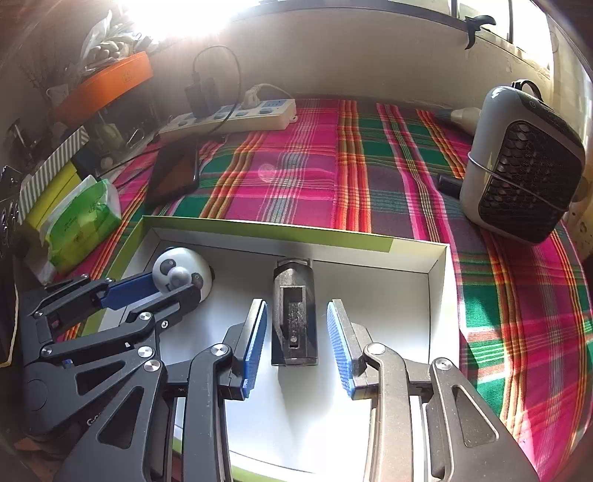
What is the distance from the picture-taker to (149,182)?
25.4cm

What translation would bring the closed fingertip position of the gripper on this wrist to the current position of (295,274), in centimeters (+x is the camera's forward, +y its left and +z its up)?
(0.6, 0.1, 2.1)

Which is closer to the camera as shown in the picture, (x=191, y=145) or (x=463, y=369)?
(x=463, y=369)

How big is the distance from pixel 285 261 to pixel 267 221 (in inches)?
2.49

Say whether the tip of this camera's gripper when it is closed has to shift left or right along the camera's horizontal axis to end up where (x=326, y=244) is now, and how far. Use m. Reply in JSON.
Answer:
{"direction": "right", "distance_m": 0.019}

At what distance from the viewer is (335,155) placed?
24.4cm

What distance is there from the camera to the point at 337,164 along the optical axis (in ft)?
0.76

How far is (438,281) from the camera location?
0.12m

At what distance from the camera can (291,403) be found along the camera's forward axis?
11.2 cm

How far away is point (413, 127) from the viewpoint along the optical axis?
0.28 meters

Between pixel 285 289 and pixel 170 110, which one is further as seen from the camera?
pixel 170 110

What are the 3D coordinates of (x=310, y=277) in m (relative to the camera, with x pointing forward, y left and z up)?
(0.137, -0.010, -0.017)

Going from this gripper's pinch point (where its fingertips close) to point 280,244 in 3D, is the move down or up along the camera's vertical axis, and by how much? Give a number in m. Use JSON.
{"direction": "up", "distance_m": 0.039}

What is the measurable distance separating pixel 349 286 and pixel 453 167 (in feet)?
0.70

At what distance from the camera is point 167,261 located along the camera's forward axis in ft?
0.47

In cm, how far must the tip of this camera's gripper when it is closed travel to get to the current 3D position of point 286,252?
4.8

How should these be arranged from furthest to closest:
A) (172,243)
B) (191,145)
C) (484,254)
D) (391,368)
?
(191,145) > (172,243) > (484,254) > (391,368)

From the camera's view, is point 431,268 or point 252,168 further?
point 252,168

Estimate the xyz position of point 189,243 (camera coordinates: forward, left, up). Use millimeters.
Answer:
(189, 93, 5)

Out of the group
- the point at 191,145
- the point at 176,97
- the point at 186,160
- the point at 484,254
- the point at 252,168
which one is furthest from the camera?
the point at 176,97

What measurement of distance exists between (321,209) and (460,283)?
0.13 m

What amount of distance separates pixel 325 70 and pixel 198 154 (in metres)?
0.29

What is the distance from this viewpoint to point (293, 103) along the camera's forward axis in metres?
0.31

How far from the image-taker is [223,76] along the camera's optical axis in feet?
1.20

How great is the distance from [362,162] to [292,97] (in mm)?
268

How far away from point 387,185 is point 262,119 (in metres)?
0.20

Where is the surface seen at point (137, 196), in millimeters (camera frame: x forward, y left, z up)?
(258, 220, 73)
